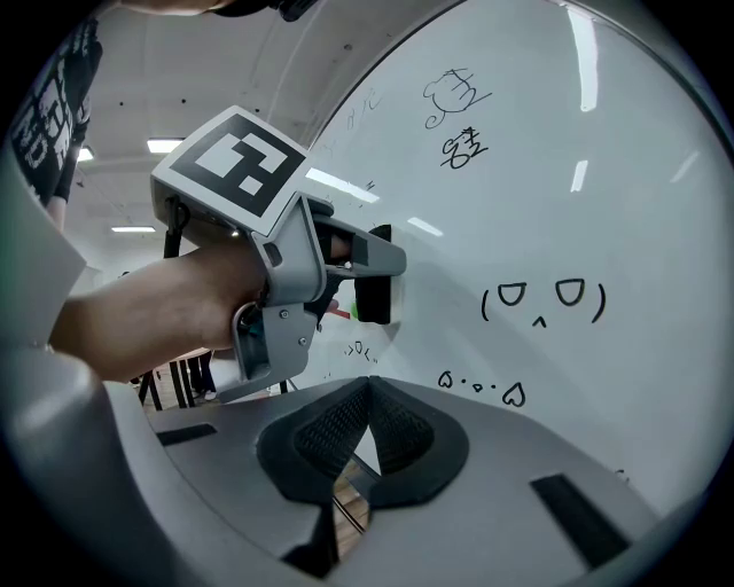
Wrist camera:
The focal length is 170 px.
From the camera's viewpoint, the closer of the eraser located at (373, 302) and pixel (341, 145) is the eraser located at (373, 302).
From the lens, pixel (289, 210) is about 0.094 meters away.
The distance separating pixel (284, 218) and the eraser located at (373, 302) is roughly 0.125 meters.
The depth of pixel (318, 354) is 0.391 meters.
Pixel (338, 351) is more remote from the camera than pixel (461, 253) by 0.169 meters.
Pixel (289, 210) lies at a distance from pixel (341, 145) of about 0.386 meters.
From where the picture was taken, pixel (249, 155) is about 0.077 meters away.
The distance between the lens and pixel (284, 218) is 0.092 meters.
